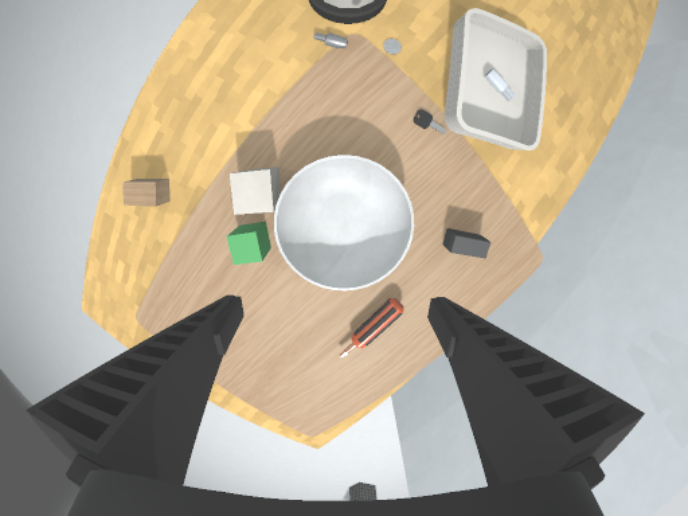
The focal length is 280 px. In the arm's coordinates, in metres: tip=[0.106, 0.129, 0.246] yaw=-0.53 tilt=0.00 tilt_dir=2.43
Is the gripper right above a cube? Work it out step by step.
Cube: pixel (255, 190)
Where the gripper would land: (337, 199)
Gap right in the picture ≈ -0.080 m
Gap up in the picture ≈ 0.017 m
Picture right, in the arm's axes = (cos(yaw), sin(yaw)) = (cos(-0.53), sin(-0.53)) = (0.863, -0.506)
Picture up, in the arm's axes = (-sin(yaw), cos(yaw)) = (0.506, 0.863)
Move = gap right × picture right + gap up × picture up = -0.080 × (0.863, -0.506) + 0.017 × (0.506, 0.863) = (-0.060, 0.055) m
Target = tip + move = (0.106, 0.129) + (-0.060, 0.055) = (0.046, 0.184) m
Length of the move = √((-0.060)² + 0.055²) = 0.081 m
Lined up (within 0.02 m)? 0.081 ≥ 0.02, so no
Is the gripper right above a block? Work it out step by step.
Block: pixel (249, 243)
Where the gripper would land: (337, 199)
Gap right in the picture ≈ -0.092 m
Gap up in the picture ≈ -0.039 m
Picture right, in the arm's axes = (cos(yaw), sin(yaw)) = (cos(-0.53), sin(-0.53)) = (0.863, -0.506)
Picture up, in the arm's axes = (-sin(yaw), cos(yaw)) = (0.506, 0.863)
Move = gap right × picture right + gap up × picture up = -0.092 × (0.863, -0.506) + (-0.039) × (0.506, 0.863) = (-0.099, 0.013) m
Target = tip + move = (0.106, 0.129) + (-0.099, 0.013) = (0.007, 0.142) m
Length of the move = √((-0.099)² + 0.013²) = 0.100 m
Lined up (within 0.02 m)? 0.100 ≥ 0.02, so no
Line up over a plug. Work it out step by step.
Plug: pixel (332, 40)
Where the gripper would land: (337, 199)
Gap right in the picture ≈ -0.009 m
Gap up in the picture ≈ 0.176 m
Picture right, in the arm's axes = (cos(yaw), sin(yaw)) = (cos(-0.53), sin(-0.53)) = (0.863, -0.506)
Picture up, in the arm's axes = (-sin(yaw), cos(yaw)) = (0.506, 0.863)
Move = gap right × picture right + gap up × picture up = -0.009 × (0.863, -0.506) + 0.176 × (0.506, 0.863) = (0.081, 0.156) m
Target = tip + move = (0.106, 0.129) + (0.081, 0.156) = (0.187, 0.285) m
Length of the move = √(0.081² + 0.156²) = 0.176 m
Lined up to begin with (within 0.02 m)? 0.176 ≥ 0.02, so no
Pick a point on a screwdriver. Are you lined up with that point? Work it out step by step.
Screwdriver: pixel (375, 324)
Where the gripper would land: (337, 199)
Gap right in the picture ≈ 0.048 m
Gap up in the picture ≈ -0.149 m
Picture right, in the arm's axes = (cos(yaw), sin(yaw)) = (cos(-0.53), sin(-0.53)) = (0.863, -0.506)
Picture up, in the arm's axes = (-sin(yaw), cos(yaw)) = (0.506, 0.863)
Move = gap right × picture right + gap up × picture up = 0.048 × (0.863, -0.506) + (-0.149) × (0.506, 0.863) = (-0.034, -0.153) m
Target = tip + move = (0.106, 0.129) + (-0.034, -0.153) = (0.072, -0.024) m
Length of the move = √((-0.034)² + (-0.153)²) = 0.157 m
Lined up (within 0.02 m)? 0.157 ≥ 0.02, so no
